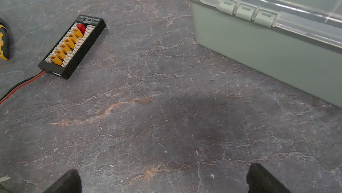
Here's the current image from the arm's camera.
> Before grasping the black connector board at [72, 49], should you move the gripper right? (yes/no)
No
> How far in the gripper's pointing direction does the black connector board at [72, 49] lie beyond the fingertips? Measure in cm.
About 28.5 cm
